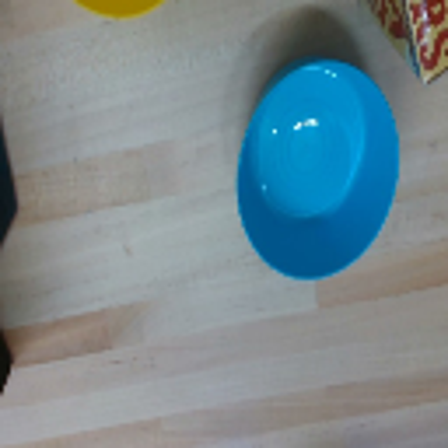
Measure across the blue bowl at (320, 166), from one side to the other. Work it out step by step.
Actual span ≈ 11.8 cm
Opposite edges: (239, 169), (397, 169)
Span in the image = 397 - 239 = 158 px
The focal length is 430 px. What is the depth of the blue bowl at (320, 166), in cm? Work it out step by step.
Depth = focal length × actual span / span in the image = 430 × 11.8 / 158 = 32.1 cm
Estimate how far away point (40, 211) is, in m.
0.368
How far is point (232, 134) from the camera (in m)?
0.344
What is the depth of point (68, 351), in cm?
42.4
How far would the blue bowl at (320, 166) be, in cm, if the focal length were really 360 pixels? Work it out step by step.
Depth = focal length × actual span / span in the image = 360 × 11.8 / 158 = 26.9 cm
